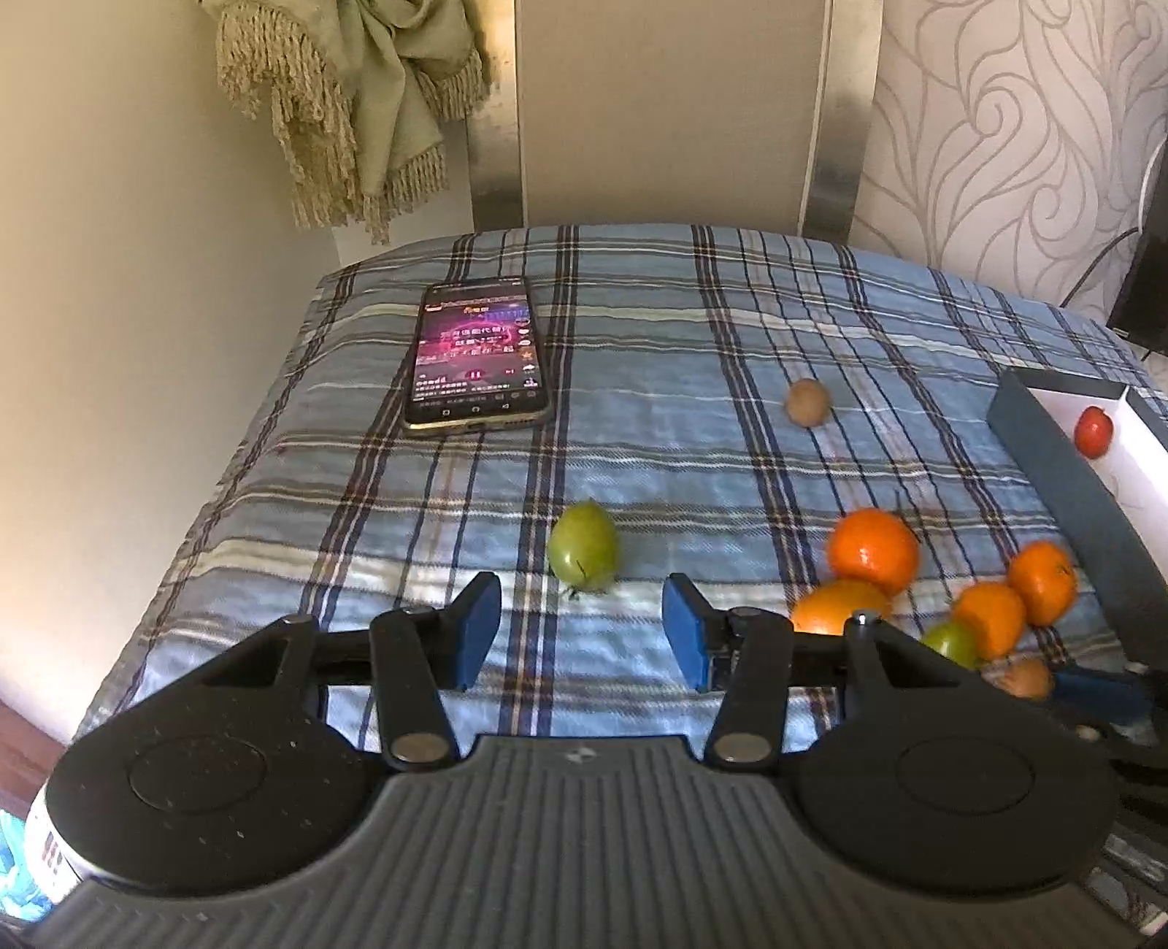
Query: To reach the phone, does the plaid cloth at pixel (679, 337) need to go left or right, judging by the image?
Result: Left.
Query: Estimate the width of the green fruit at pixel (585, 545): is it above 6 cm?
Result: No.
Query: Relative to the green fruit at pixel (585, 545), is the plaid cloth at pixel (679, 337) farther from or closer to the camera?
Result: Farther.
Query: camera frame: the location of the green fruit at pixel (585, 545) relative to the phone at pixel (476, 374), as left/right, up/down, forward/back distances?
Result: 5.9 cm to the right, 7.7 cm down, 9.9 cm back.
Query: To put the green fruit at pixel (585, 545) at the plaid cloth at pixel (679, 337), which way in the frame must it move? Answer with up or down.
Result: Up.
